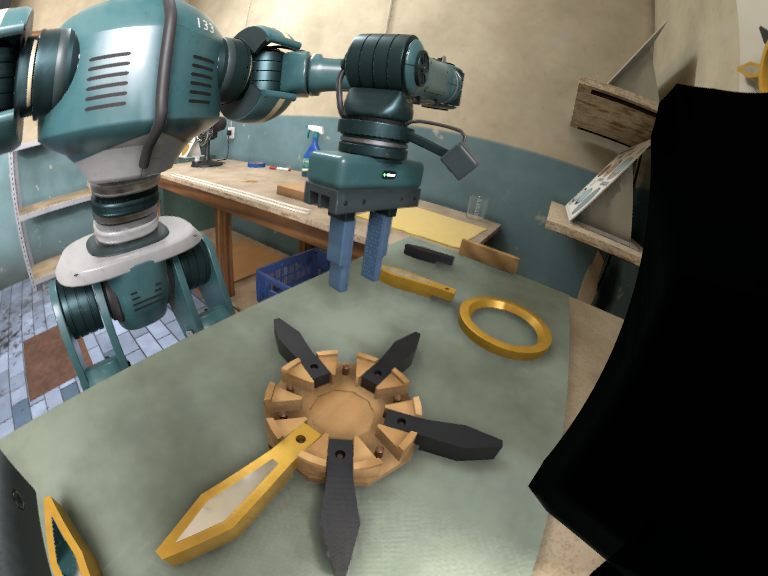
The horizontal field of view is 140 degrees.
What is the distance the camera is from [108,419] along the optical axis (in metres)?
0.162

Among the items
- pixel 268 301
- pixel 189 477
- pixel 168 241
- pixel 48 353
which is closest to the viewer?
pixel 189 477

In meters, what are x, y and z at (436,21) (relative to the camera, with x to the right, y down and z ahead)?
(0.228, -1.159, 1.003)

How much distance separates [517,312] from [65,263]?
71.6 cm

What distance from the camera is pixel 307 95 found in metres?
0.471

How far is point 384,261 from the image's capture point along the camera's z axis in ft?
1.688

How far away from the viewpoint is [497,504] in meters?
0.170

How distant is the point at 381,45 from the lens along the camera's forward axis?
20.0 cm

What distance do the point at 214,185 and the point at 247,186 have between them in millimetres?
150

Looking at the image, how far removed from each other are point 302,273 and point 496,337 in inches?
52.59

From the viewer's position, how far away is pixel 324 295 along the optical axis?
38.8cm

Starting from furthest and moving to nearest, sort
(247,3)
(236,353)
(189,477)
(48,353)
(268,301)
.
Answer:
(247,3), (48,353), (268,301), (236,353), (189,477)

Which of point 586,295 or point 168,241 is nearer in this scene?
point 168,241

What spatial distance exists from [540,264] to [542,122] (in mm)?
572

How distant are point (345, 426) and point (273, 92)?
46.7 centimetres

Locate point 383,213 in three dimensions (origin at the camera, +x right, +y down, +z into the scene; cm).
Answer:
(-0.1, -7.5, 30.8)

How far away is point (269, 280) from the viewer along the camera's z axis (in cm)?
124.5

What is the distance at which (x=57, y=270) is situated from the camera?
0.323 metres

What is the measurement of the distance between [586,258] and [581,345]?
865mm

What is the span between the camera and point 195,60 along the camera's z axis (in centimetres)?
26.3

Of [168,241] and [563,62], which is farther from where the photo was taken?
[563,62]

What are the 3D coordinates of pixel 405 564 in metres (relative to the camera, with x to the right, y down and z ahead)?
(0.012, 0.159, 0.130)

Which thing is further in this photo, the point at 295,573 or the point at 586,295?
the point at 586,295
